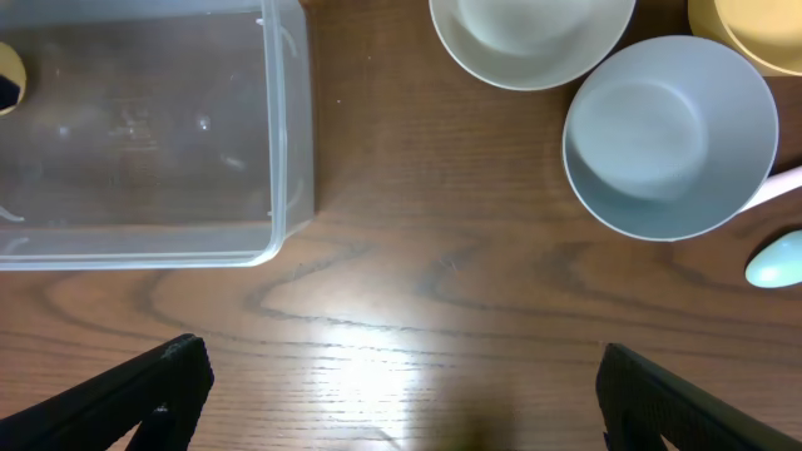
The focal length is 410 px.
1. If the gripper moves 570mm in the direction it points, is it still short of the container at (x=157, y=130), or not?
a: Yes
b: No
b
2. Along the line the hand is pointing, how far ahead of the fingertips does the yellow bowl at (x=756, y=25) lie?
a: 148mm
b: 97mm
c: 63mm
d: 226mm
d
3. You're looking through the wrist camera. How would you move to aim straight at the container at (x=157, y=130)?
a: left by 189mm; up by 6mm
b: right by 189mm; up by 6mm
a
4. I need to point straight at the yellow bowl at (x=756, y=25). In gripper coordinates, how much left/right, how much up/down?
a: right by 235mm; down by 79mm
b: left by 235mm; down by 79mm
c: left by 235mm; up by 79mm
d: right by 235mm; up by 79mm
d
